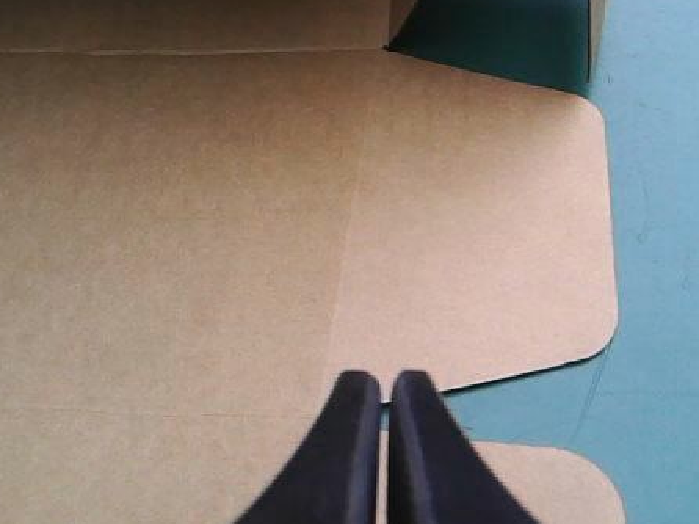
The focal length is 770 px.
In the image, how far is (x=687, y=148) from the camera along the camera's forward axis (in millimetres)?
301

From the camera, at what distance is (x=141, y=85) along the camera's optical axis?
362 mm

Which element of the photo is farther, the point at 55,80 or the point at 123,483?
the point at 55,80

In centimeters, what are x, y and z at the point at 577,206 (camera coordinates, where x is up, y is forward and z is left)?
(2.1, 29.3, -8.7)

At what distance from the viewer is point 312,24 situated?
37.0 cm

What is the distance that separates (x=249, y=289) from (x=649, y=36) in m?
0.21

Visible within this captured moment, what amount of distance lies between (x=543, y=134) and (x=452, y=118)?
3.9cm

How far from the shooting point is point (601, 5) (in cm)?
30.7

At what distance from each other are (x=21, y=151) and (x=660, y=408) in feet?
0.92

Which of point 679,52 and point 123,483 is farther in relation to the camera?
point 679,52

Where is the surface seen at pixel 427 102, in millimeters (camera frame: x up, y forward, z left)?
(69, 333, -34)

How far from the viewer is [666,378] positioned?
0.25 metres

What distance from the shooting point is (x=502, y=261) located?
0.28 m

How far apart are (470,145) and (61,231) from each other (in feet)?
0.56

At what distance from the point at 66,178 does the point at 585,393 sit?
228mm

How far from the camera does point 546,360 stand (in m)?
0.26

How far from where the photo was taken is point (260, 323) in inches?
11.11

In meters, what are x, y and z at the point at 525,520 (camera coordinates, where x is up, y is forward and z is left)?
(-0.026, 0.081, -0.018)

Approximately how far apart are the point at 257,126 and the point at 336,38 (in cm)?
6.2

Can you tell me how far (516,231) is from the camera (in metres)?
0.29
